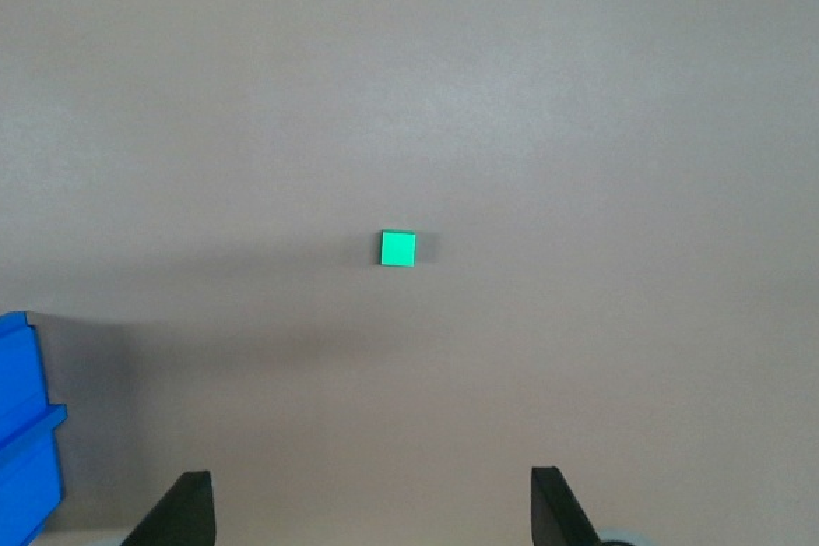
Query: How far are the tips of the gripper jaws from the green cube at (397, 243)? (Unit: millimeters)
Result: Distance is 425 millimeters.
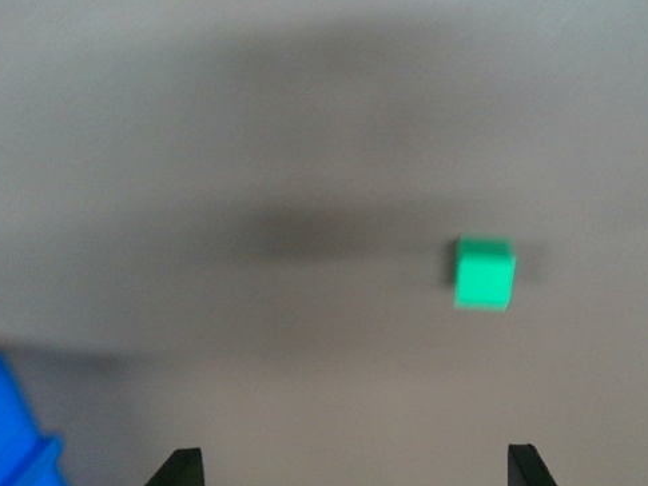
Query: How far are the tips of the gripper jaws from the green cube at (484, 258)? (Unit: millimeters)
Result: Distance is 203 millimeters.
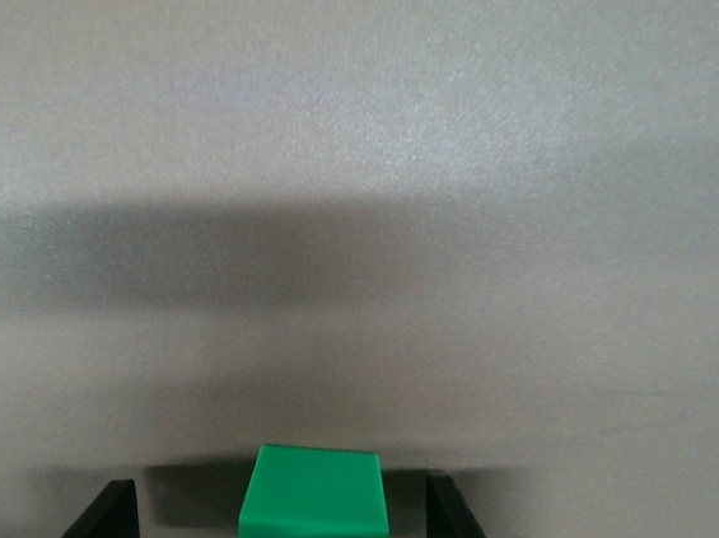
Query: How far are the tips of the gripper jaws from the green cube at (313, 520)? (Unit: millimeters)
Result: Distance is 52 millimeters.
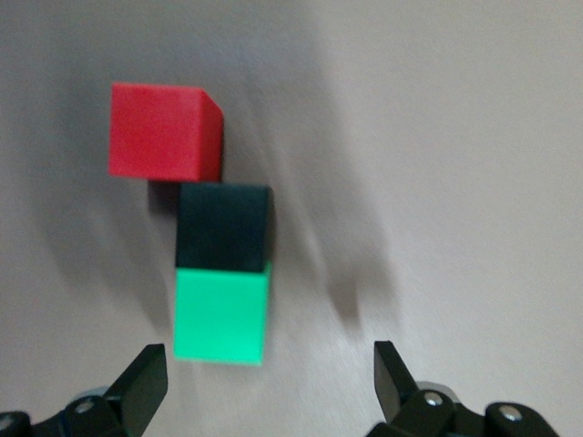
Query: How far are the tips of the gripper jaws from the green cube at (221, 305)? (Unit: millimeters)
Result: Distance is 48 millimeters.
